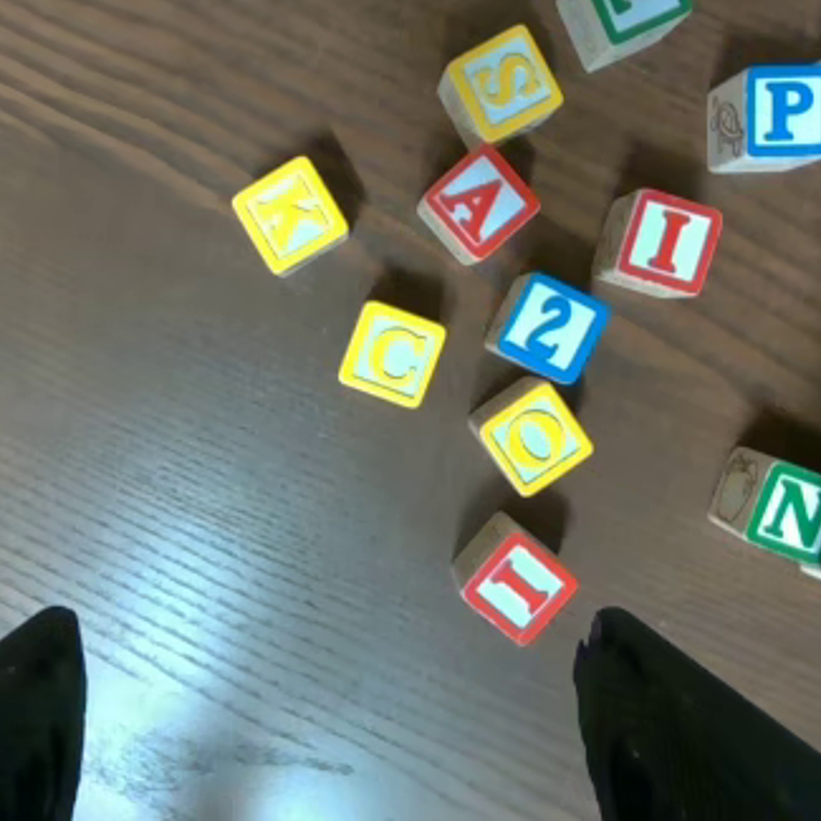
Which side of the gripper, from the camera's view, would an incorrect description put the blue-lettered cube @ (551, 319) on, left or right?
Left.
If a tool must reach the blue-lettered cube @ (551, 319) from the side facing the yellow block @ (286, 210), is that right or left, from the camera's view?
Left.
